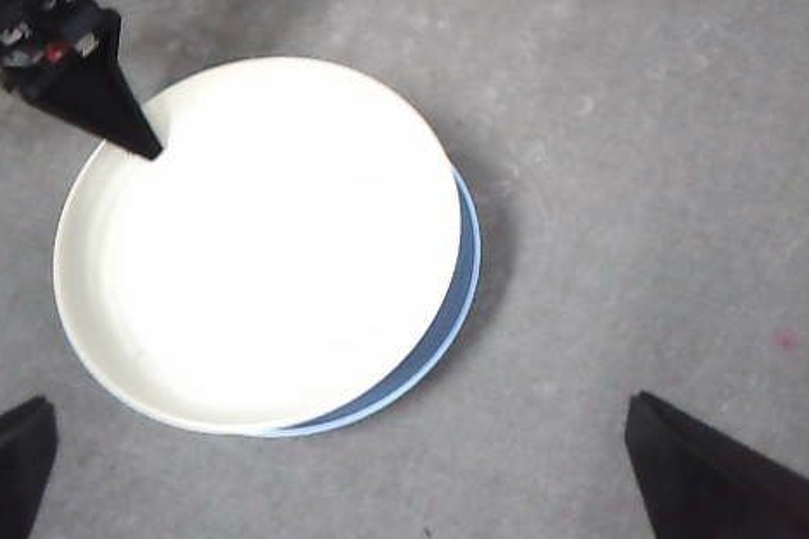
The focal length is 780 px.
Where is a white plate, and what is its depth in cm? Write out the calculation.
Pixel: (248, 277)
Opposite edges: (105, 384), (412, 109)
Span in pixels = √((412 - 105)² + (384 - 109)²) = 412 px
Real span ≈ 19.9 cm
Depth = focal length × real span / span in pixels = 780 × 19.9 / 412 = 37.7 cm
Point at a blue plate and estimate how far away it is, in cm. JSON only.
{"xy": [448, 322], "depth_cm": 38.2}
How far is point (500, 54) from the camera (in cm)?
48.6
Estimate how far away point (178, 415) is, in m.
0.358
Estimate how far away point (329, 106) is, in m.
0.421
